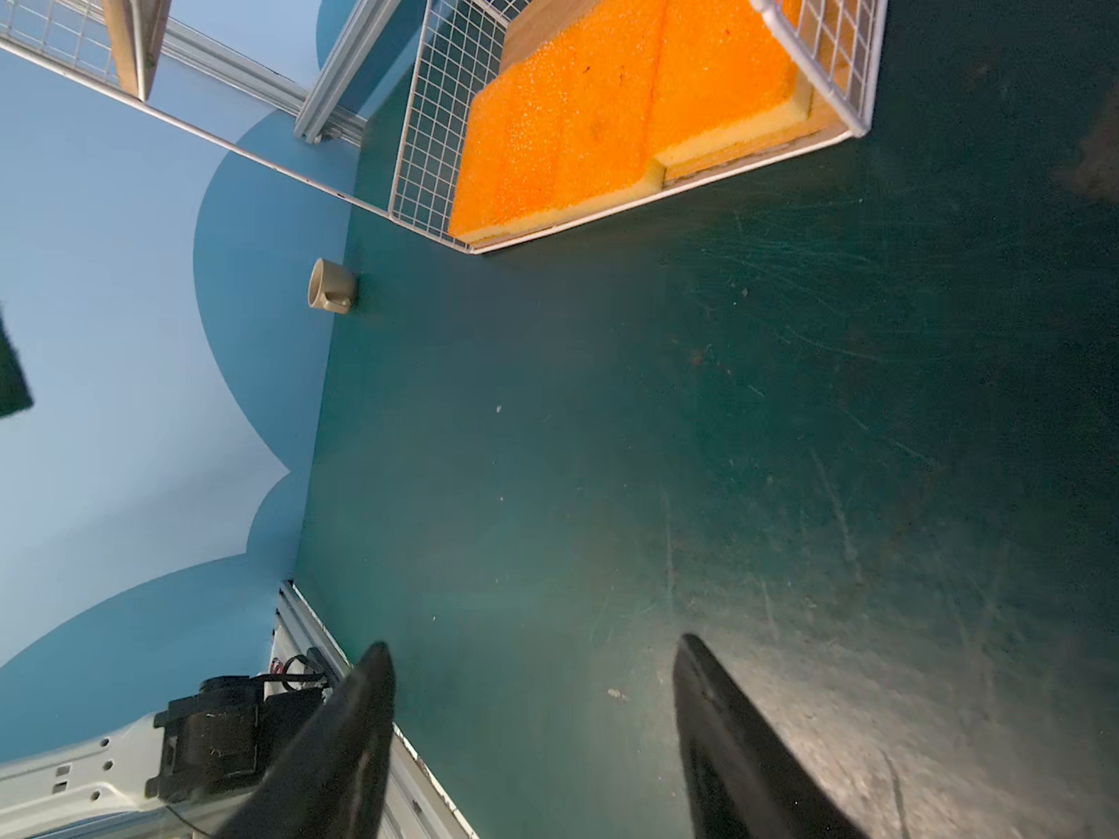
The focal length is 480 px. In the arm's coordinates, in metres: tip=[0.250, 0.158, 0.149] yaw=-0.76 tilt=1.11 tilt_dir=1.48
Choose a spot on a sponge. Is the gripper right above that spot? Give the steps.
Sponge: pixel (735, 93)
Where the gripper would land: (815, 608)
Gap right in the image ≈ 0.017 m (as if seen from straight overhead; perspective puts the point's pixel left of the landing spot)
Gap up in the image ≈ 0.194 m
Image right, in the arm's axes = (cos(yaw), sin(yaw)) = (cos(-0.76), sin(-0.76)) = (0.725, -0.689)
Image up, in the arm's axes = (-sin(yaw), cos(yaw)) = (0.689, 0.725)
Move = gap right * image right + gap up * image up = 0.017 * (0.725, -0.689) + 0.194 * (0.689, 0.725) = (0.146, 0.129) m
Goal = tip + move = (0.250, 0.158) + (0.146, 0.129) = (0.396, 0.287) m
Length of the move = sqrt(0.146^2 + 0.129^2) = 0.195 m
Lined up (within 0.02 m)? 0.195 >= 0.02, so no
